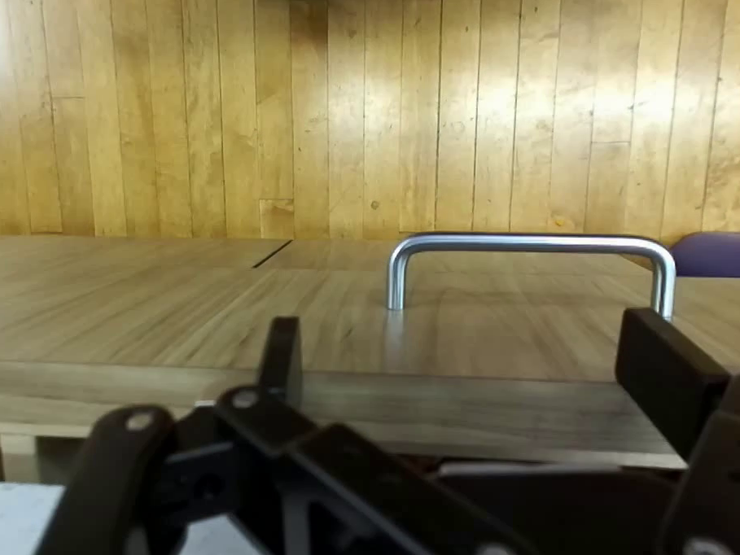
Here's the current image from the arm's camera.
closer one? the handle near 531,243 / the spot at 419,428 spot at 419,428
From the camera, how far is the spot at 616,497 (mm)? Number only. 90
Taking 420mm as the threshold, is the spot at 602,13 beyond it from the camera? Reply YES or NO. YES
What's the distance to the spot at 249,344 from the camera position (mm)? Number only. 193
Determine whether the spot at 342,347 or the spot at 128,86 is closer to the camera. spot at 342,347
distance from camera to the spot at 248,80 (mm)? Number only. 935
